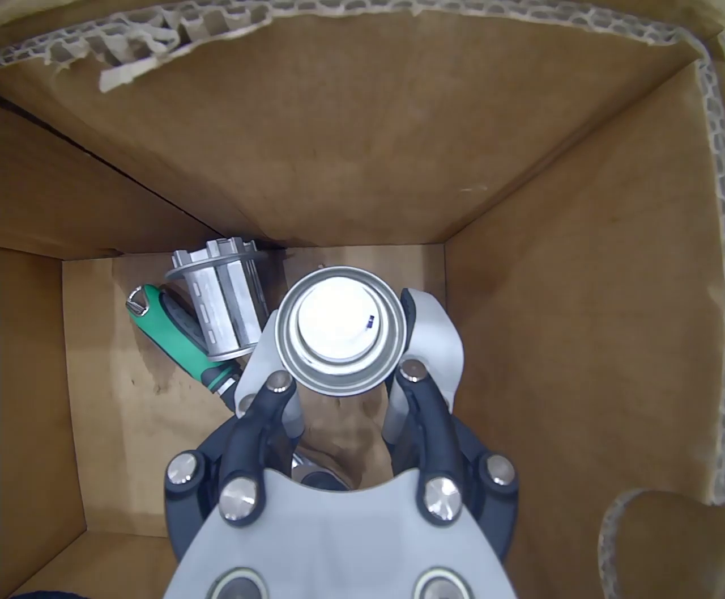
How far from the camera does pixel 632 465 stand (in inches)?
2.43

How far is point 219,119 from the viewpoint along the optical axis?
0.064 meters

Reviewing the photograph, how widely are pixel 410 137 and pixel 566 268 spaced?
6.2 cm

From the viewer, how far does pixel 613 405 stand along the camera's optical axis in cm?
6.8

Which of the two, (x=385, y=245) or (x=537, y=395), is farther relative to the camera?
(x=385, y=245)

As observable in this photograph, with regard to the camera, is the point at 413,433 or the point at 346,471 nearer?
the point at 413,433

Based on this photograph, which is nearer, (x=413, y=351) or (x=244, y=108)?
(x=244, y=108)

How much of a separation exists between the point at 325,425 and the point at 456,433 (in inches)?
5.40

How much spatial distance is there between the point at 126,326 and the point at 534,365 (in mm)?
252

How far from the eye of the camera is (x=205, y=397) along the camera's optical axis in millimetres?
192

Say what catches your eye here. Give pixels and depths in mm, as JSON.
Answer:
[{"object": "can", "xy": [339, 320], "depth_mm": 88}, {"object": "ribbed metal cylinder", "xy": [224, 309], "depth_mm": 149}]

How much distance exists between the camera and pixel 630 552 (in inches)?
2.38

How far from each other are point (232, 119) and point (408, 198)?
2.81 inches

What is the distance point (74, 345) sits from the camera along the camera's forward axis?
0.194 meters

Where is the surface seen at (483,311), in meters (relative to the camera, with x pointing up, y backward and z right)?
(-0.006, -0.138, 0.064)

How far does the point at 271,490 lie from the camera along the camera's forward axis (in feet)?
0.193

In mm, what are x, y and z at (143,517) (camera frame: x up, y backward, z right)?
(-163, -194, -163)

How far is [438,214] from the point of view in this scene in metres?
0.132
